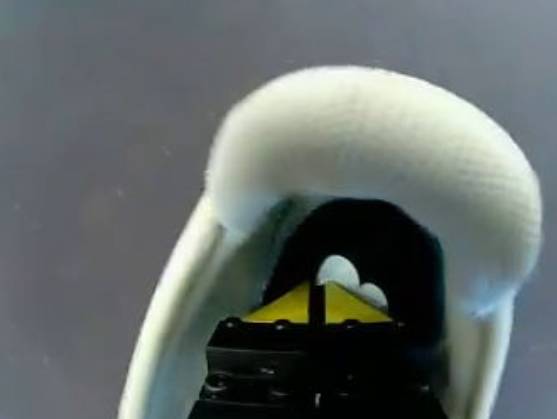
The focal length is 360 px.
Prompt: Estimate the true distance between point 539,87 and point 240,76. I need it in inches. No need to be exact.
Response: roughly 6 inches

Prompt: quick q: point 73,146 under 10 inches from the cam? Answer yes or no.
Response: Yes

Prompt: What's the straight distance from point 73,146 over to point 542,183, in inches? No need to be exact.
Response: Somewhere around 9 inches.

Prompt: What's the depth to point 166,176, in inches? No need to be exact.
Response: Its depth is about 6 inches.

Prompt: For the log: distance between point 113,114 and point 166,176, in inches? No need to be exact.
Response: About 2 inches apart.

